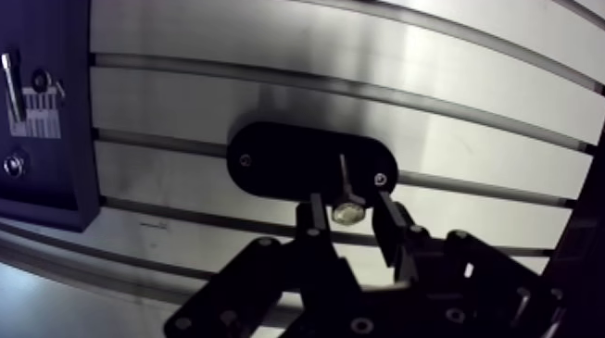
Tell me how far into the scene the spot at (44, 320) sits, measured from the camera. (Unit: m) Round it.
Maybe 0.26 m.
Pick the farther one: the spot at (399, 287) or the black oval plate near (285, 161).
That would be the black oval plate near (285, 161).
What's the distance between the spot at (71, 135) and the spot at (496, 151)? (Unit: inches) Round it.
Roughly 11 in.
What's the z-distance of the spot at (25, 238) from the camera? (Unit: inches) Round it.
Close to 9 in.
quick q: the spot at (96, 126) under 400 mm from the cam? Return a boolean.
true
